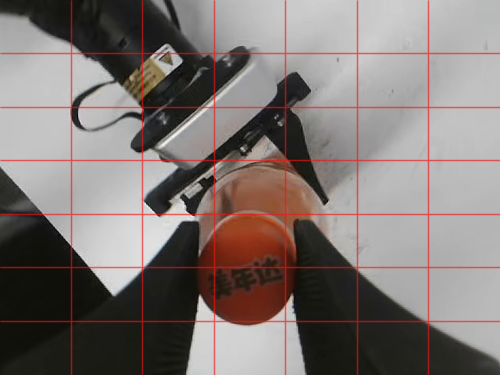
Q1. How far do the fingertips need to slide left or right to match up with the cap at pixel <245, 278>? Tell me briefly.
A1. 1 mm to the left.

